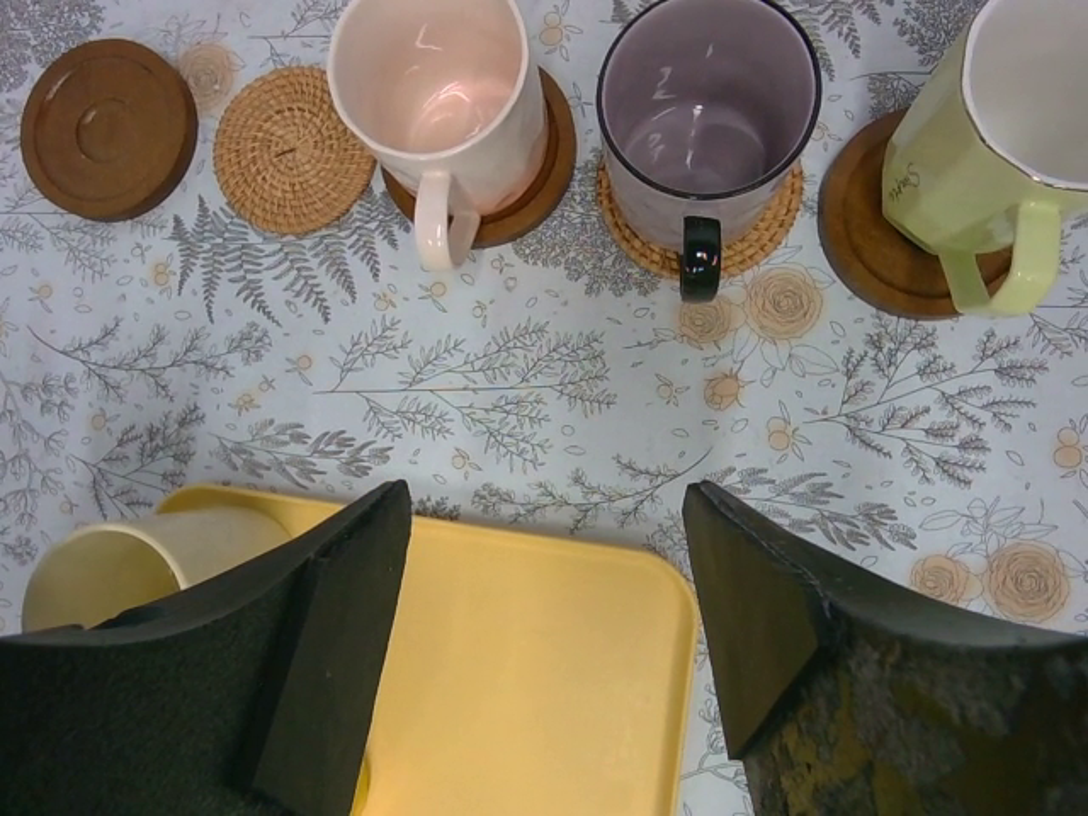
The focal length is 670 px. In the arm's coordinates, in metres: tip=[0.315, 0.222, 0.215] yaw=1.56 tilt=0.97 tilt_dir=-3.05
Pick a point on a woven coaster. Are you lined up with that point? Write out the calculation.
Woven coaster: pixel (293, 169)
Where the gripper would land if lowered straight down: (607, 483)
Offset right in the picture ≈ -0.178 m
Offset up in the picture ≈ 0.179 m
Picture right, in the arm's axes = (cos(yaw), sin(yaw)) = (cos(1.56), sin(1.56)) = (0.011, 1.000)
Picture up, in the arm's axes = (-sin(yaw), cos(yaw)) = (-1.000, 0.011)
Move = offset right × picture right + offset up × picture up = -0.178 × (0.011, 1.000) + 0.179 × (-1.000, 0.011) = (-0.181, -0.176) m
Goal = tip + move = (0.315, 0.222) + (-0.181, -0.176) = (0.134, 0.046) m
Length of the move = √((-0.181)² + (-0.176)²) = 0.252 m
Lined up (within 0.02 m)? 0.252 ≥ 0.02, so no
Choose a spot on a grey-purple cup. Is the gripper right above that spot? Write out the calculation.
Grey-purple cup: pixel (708, 85)
Where the gripper would land if lowered straight down: (607, 483)
Offset right in the picture ≈ 0.054 m
Offset up in the picture ≈ 0.193 m
Picture right, in the arm's axes = (cos(yaw), sin(yaw)) = (cos(1.56), sin(1.56)) = (0.011, 1.000)
Picture up, in the arm's axes = (-sin(yaw), cos(yaw)) = (-1.000, 0.011)
Move = offset right × picture right + offset up × picture up = 0.054 × (0.011, 1.000) + 0.193 × (-1.000, 0.011) = (-0.192, 0.056) m
Goal = tip + move = (0.315, 0.222) + (-0.192, 0.056) = (0.123, 0.278) m
Length of the move = √((-0.192)² + 0.056²) = 0.200 m
Lined up (within 0.02 m)? 0.200 ≥ 0.02, so no
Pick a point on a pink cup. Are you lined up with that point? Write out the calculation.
Pink cup: pixel (432, 77)
Where the gripper would land if lowered straight down: (607, 483)
Offset right in the picture ≈ -0.083 m
Offset up in the picture ≈ 0.204 m
Picture right, in the arm's axes = (cos(yaw), sin(yaw)) = (cos(1.56), sin(1.56)) = (0.011, 1.000)
Picture up, in the arm's axes = (-sin(yaw), cos(yaw)) = (-1.000, 0.011)
Move = offset right × picture right + offset up × picture up = -0.083 × (0.011, 1.000) + 0.204 × (-1.000, 0.011) = (-0.205, -0.081) m
Goal = tip + move = (0.315, 0.222) + (-0.205, -0.081) = (0.110, 0.141) m
Length of the move = √((-0.205)² + (-0.081)²) = 0.220 m
Lined up (within 0.02 m)? 0.220 ≥ 0.02, so no
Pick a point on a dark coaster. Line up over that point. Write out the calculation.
Dark coaster: pixel (107, 114)
Where the gripper would land if lowered straight down: (607, 483)
Offset right in the picture ≈ -0.297 m
Offset up in the picture ≈ 0.221 m
Picture right, in the arm's axes = (cos(yaw), sin(yaw)) = (cos(1.56), sin(1.56)) = (0.011, 1.000)
Picture up, in the arm's axes = (-sin(yaw), cos(yaw)) = (-1.000, 0.011)
Move = offset right × picture right + offset up × picture up = -0.297 × (0.011, 1.000) + 0.221 × (-1.000, 0.011) = (-0.224, -0.295) m
Goal = tip + move = (0.315, 0.222) + (-0.224, -0.295) = (0.091, -0.073) m
Length of the move = √((-0.224)² + (-0.295)²) = 0.370 m
Already lined up (within 0.02 m)? 0.370 ≥ 0.02, so no
